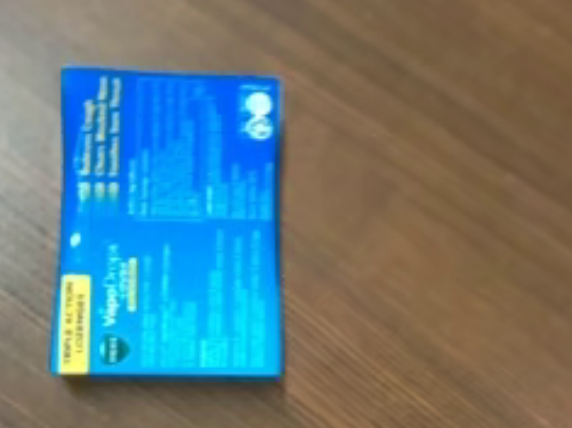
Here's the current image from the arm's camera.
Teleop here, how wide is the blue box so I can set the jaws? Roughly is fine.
Close to 3in.
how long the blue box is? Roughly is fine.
4in end to end.
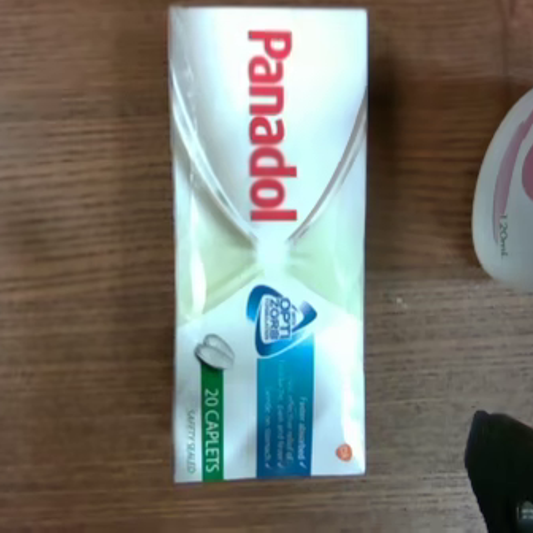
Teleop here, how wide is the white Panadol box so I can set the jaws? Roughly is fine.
Close to 2in.
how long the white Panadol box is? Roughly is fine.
5in end to end.
